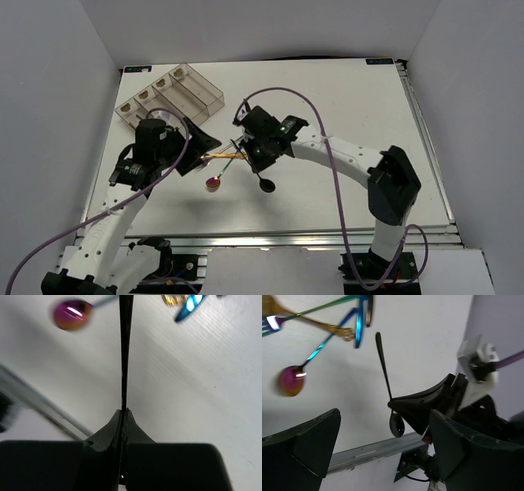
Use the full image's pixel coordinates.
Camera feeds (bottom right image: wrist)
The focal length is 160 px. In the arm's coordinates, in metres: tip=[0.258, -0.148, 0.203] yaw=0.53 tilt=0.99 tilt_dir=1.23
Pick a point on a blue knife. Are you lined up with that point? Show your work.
Blue knife: pixel (358, 327)
Spot straight below the gripper: (304, 382)
Gap right in the picture ≈ 0.123 m
Gap up in the picture ≈ 0.091 m
Picture right, in the arm's axes = (cos(yaw), sin(yaw)) = (cos(0.53), sin(0.53)) = (0.863, 0.506)
Picture up, in the arm's axes = (-sin(yaw), cos(yaw)) = (-0.506, 0.863)
Move = gap right × picture right + gap up × picture up = 0.123 × (0.863, 0.506) + 0.091 × (-0.506, 0.863) = (0.060, 0.141) m
New position = tip + move = (0.258, -0.148) + (0.060, 0.141) = (0.318, -0.007) m
Distance to move = √(0.060² + 0.141²) = 0.153 m
Lined up (within 0.02 m)? 0.153 ≥ 0.02, so no
